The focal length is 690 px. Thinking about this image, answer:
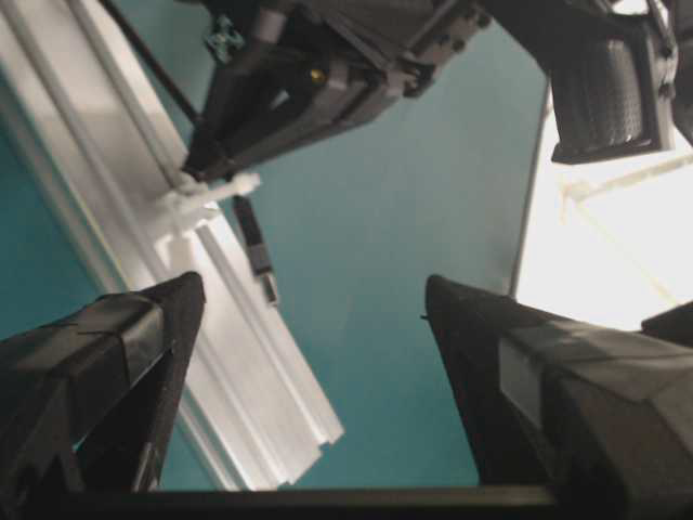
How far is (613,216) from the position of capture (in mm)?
605

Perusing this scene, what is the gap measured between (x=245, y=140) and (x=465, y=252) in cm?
23.4

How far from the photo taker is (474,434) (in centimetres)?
13.6

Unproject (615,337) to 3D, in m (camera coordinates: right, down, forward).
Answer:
(0.047, 0.014, 0.114)

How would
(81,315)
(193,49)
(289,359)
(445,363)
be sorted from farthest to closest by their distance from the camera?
(193,49)
(289,359)
(445,363)
(81,315)

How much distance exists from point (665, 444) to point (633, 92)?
174mm

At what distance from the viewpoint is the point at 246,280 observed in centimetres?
31.4

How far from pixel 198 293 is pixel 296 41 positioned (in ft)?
0.378

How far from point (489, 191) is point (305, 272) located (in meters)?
0.184

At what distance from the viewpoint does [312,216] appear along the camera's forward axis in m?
0.381

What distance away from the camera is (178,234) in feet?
0.975

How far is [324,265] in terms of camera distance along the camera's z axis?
378 millimetres

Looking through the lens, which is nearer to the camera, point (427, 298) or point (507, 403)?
point (507, 403)

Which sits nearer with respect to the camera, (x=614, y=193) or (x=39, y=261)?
(x=39, y=261)

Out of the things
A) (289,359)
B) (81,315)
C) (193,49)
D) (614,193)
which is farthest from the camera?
(614,193)

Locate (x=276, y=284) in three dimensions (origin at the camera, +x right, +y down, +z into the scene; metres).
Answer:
(-0.030, 0.015, 0.355)

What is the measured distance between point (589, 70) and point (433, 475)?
0.830 feet

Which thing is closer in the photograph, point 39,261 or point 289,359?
point 39,261

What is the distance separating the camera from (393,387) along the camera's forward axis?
15.36 inches

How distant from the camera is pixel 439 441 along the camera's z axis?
0.404 meters

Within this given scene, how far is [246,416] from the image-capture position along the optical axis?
0.298m

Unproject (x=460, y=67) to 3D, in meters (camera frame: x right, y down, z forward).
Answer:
(0.093, -0.138, 0.505)

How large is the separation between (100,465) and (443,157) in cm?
37.7
